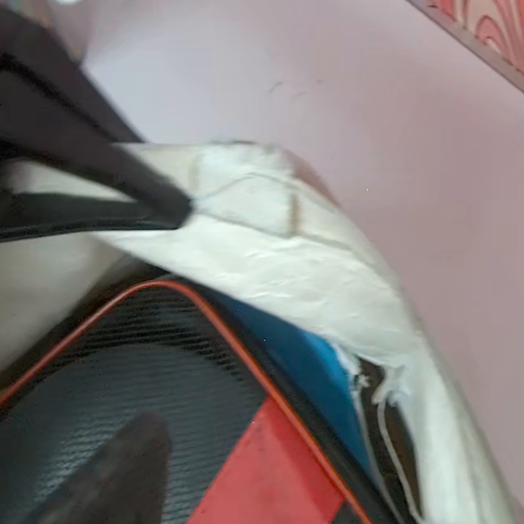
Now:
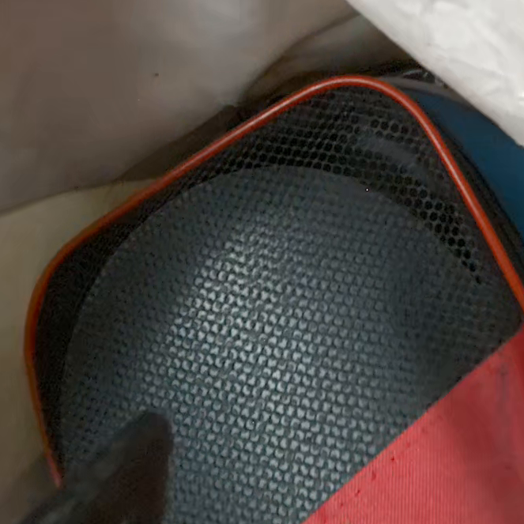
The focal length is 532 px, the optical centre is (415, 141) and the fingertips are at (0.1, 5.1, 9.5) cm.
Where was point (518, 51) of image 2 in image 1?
[212, 255]
